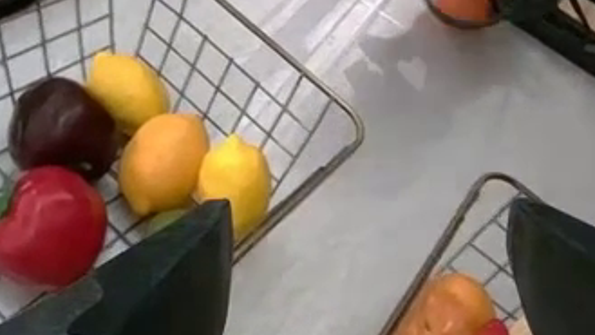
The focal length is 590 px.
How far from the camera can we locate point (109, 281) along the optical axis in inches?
2.94

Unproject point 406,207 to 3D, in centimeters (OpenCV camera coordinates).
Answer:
(9.5, 3.4, 51.3)

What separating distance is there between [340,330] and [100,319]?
380mm

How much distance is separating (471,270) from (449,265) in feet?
0.07

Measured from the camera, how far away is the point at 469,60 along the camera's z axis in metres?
0.67

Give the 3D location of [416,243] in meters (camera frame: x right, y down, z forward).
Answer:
(0.101, 0.063, 0.495)

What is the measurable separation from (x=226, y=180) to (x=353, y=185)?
14.7cm

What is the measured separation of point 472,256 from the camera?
19.90 inches

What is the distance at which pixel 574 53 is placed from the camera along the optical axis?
74.1 cm

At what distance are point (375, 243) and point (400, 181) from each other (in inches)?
2.90

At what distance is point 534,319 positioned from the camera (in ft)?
0.32

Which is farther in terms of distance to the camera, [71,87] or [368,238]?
[368,238]

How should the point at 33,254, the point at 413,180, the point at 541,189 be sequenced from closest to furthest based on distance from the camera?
1. the point at 33,254
2. the point at 413,180
3. the point at 541,189

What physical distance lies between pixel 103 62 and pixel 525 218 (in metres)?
0.38

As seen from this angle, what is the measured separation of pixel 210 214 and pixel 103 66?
0.36m

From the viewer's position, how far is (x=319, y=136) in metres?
0.53

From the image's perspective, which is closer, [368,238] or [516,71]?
[368,238]

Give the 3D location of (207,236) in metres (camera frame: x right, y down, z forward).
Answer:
(-0.014, 0.010, 0.091)

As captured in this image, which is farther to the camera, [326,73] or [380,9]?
[380,9]

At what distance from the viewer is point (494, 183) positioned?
1.857 ft

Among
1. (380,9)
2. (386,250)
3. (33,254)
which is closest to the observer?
(33,254)

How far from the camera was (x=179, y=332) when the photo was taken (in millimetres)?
80

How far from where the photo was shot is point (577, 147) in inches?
25.46
